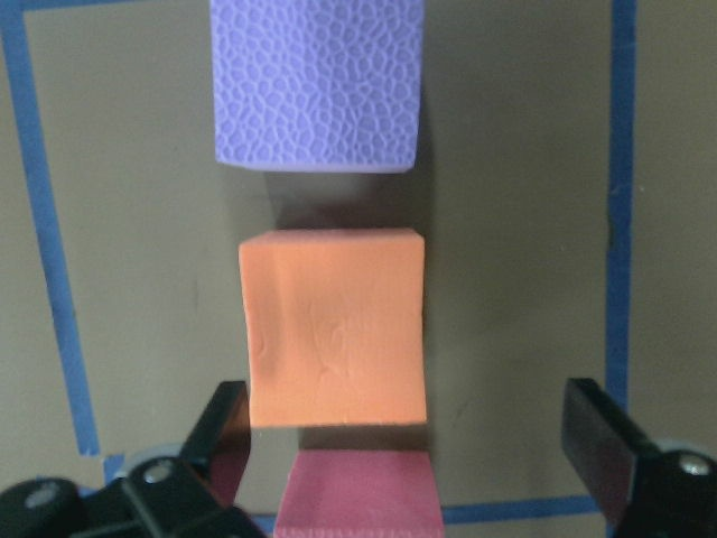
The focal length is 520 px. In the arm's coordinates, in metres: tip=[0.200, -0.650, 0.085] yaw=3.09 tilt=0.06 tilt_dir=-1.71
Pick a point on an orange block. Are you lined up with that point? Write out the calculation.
Orange block: pixel (334, 296)
Going straight down, the gripper lands at: (403, 383)
Gap right in the image ≈ -0.021 m
Gap up in the image ≈ 0.029 m
Image right, in the arm's axes = (cos(yaw), sin(yaw)) = (cos(3.09), sin(3.09)) = (-0.999, 0.052)
Image up, in the arm's axes = (-sin(yaw), cos(yaw)) = (-0.052, -0.999)
Move = gap right * image right + gap up * image up = -0.021 * (-0.999, 0.052) + 0.029 * (-0.052, -0.999) = (0.019, -0.030) m
New position = tip + move = (0.200, -0.650) + (0.019, -0.030) = (0.219, -0.680) m
Length of the move = sqrt(0.019^2 + (-0.030)^2) = 0.036 m
Lined up (within 0.02 m)? 0.036 >= 0.02, so no
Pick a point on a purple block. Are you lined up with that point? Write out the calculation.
Purple block: pixel (317, 77)
Going straight down, the gripper lands at: (403, 383)
Gap right in the image ≈ -0.024 m
Gap up in the image ≈ 0.093 m
Image right, in the arm's axes = (cos(yaw), sin(yaw)) = (cos(3.09), sin(3.09)) = (-0.999, 0.052)
Image up, in the arm's axes = (-sin(yaw), cos(yaw)) = (-0.052, -0.999)
Move = gap right * image right + gap up * image up = -0.024 * (-0.999, 0.052) + 0.093 * (-0.052, -0.999) = (0.019, -0.094) m
New position = tip + move = (0.200, -0.650) + (0.019, -0.094) = (0.219, -0.744) m
Length of the move = sqrt(0.019^2 + (-0.094)^2) = 0.096 m
Lined up (within 0.02 m)? 0.096 >= 0.02, so no
